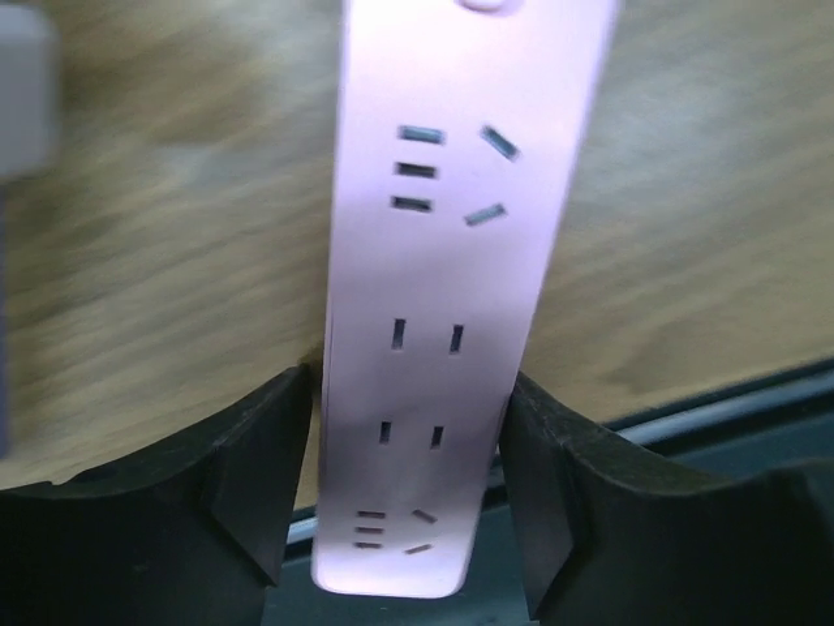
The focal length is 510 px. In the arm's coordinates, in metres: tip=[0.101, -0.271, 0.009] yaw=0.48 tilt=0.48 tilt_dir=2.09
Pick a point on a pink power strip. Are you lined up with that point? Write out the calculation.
Pink power strip: at (467, 94)
Where the gripper would land: (400, 375)
Error right in the picture ≈ 0.016 m
Error up in the picture ≈ 0.075 m
Picture right, in the arm's axes = (cos(yaw), sin(yaw)) = (cos(0.48), sin(0.48)) = (0.887, 0.462)
Picture up, in the arm's axes = (-sin(yaw), cos(yaw)) = (-0.462, 0.887)
Move = error right × picture right + error up × picture up = 0.016 × (0.887, 0.462) + 0.075 × (-0.462, 0.887) = (-0.020, 0.074) m
Target = tip + move = (0.101, -0.271) + (-0.020, 0.074) = (0.081, -0.197) m
Distance to move = √((-0.020)² + 0.074²) = 0.077 m
Lined up (within 0.02 m)? 0.077 ≥ 0.02, so no
